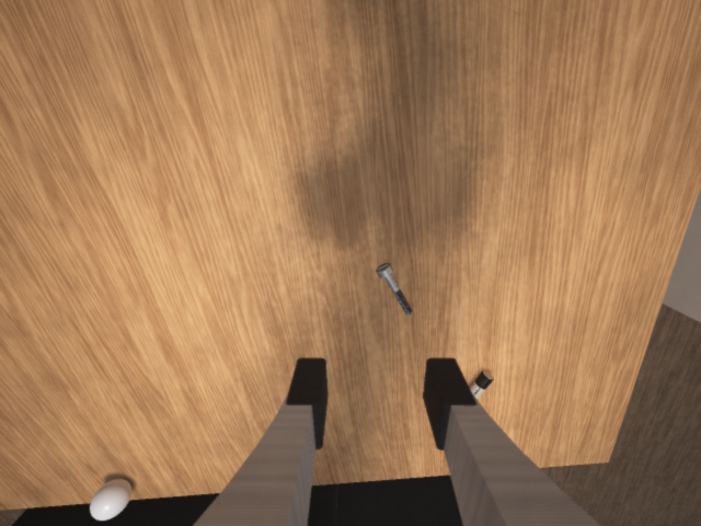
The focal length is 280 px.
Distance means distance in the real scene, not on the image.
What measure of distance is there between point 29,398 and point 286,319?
259 millimetres

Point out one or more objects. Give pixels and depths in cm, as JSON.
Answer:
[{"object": "ball", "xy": [111, 499], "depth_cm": 27.5}, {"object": "bolt", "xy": [400, 296], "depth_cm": 20.1}, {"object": "battery", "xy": [481, 384], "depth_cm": 23.1}]

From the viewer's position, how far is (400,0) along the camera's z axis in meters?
0.14

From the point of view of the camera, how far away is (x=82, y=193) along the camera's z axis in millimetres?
183

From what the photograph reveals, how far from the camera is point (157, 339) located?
22.8 cm

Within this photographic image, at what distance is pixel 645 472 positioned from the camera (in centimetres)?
174.5

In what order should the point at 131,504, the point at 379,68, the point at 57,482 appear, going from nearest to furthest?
the point at 379,68, the point at 57,482, the point at 131,504

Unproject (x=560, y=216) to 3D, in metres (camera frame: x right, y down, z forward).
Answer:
(0.141, -0.031, 0.186)

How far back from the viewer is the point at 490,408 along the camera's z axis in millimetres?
255

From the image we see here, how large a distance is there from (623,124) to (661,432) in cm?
242.1

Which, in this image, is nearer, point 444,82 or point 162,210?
point 444,82

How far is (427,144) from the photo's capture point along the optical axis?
0.17 metres

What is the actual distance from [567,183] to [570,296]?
0.09 meters

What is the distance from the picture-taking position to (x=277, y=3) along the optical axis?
0.473ft

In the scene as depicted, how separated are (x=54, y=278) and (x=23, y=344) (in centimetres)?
7.9

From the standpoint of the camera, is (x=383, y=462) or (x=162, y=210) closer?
(x=162, y=210)

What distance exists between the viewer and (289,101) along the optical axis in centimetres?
16.1

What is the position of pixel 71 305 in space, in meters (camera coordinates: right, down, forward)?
(-0.217, 0.033, 0.216)
